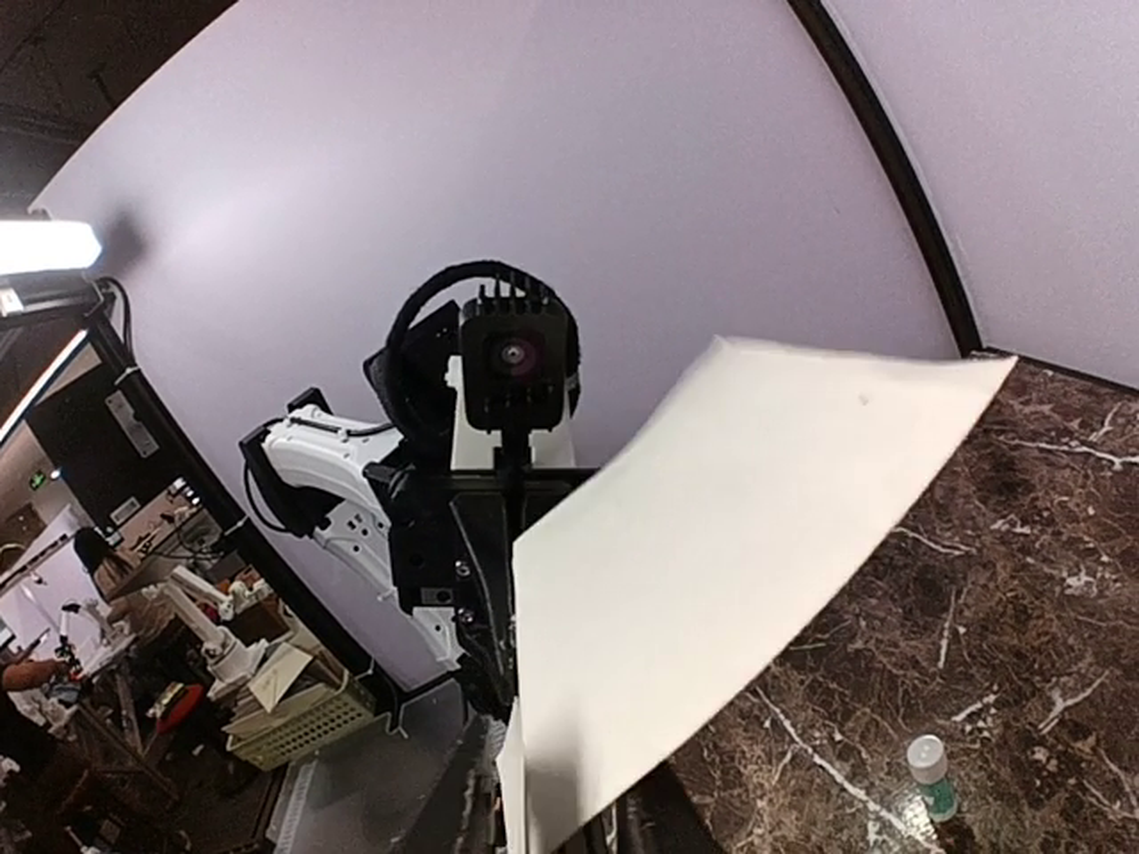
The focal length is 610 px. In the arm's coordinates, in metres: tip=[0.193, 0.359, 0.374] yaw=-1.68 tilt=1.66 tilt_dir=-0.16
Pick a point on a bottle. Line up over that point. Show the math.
Bottle: pixel (926, 778)
Spot straight below the gripper: below the image
Error right in the image ≈ 0.082 m
Error up in the image ≈ 0.123 m
Image right, in the arm's axes = (cos(yaw), sin(yaw)) = (cos(-1.68), sin(-1.68)) = (-0.109, -0.994)
Image up, in the arm's axes = (-sin(yaw), cos(yaw)) = (0.994, -0.109)
Move = error right × image right + error up × image up = 0.082 × (-0.109, -0.994) + 0.123 × (0.994, -0.109) = (0.113, -0.095) m
New position = tip + move = (0.193, 0.359) + (0.113, -0.095) = (0.306, 0.264) m
Distance to move = √(0.113² + (-0.095)²) = 0.148 m
Lined up before the move (within 0.02 m)? 0.148 ≥ 0.02, so no
